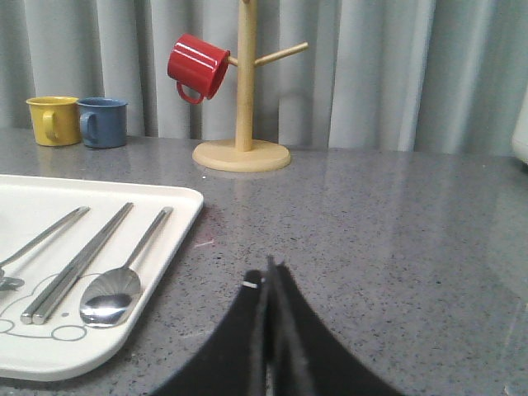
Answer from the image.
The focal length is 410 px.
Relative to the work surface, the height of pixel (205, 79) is 12 cm.
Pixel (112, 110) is 6 cm above the work surface.
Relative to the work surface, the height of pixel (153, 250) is 0 cm.
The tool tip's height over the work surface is 10 cm.
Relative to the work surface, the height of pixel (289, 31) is 18 cm.
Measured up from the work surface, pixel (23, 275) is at 0 cm.
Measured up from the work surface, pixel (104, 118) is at 4 cm.
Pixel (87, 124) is 4 cm above the work surface.
